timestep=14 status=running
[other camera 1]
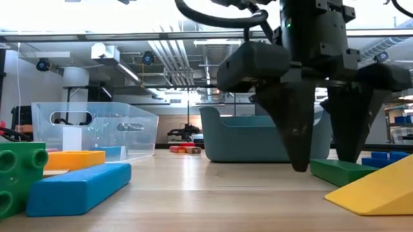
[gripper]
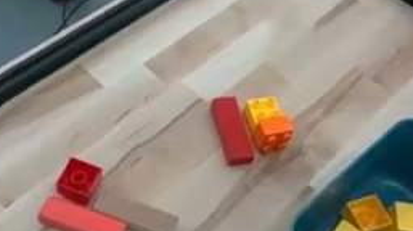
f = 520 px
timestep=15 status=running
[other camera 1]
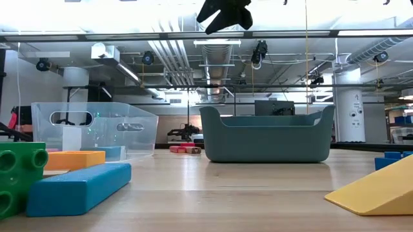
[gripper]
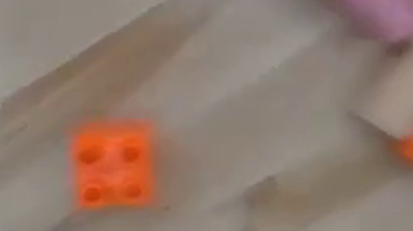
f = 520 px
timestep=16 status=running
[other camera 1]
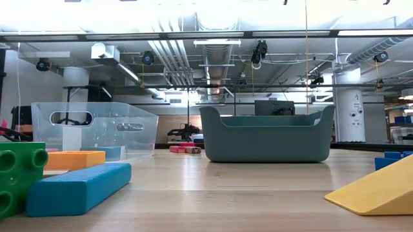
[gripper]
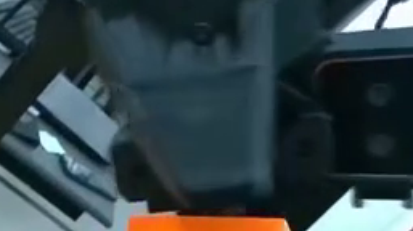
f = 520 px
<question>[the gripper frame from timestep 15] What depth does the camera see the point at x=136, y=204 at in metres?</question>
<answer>0.233 m.</answer>
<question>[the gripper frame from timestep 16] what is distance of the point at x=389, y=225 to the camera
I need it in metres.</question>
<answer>4.440 m.</answer>
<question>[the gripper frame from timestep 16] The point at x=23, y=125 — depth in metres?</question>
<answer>1.039 m.</answer>
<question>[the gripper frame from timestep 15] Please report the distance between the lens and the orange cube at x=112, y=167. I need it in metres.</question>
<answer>0.207 m.</answer>
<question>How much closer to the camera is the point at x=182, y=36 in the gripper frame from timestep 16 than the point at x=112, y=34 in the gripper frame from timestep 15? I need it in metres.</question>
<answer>0.086 m.</answer>
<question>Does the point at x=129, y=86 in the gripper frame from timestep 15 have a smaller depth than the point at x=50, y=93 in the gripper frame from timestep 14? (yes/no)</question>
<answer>Yes.</answer>
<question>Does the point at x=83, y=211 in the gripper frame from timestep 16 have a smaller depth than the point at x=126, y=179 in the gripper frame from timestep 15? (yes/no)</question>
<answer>No.</answer>
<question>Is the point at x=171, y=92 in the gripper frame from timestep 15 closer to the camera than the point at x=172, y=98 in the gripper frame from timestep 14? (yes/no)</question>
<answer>Yes.</answer>
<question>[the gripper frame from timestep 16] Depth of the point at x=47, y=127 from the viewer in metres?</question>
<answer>1.158 m.</answer>
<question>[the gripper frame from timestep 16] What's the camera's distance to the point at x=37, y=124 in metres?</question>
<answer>1.114 m.</answer>
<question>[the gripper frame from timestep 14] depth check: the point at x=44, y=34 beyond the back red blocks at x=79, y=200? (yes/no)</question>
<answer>Yes.</answer>
